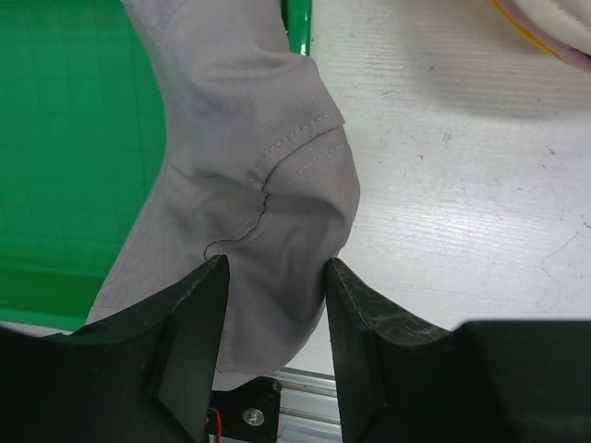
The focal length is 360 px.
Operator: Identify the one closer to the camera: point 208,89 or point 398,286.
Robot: point 208,89
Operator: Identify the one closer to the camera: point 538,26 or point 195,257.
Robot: point 538,26
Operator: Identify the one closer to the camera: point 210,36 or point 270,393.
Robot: point 210,36
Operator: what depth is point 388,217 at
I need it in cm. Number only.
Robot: 26.2
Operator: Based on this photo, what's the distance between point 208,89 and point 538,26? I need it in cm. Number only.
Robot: 11.6
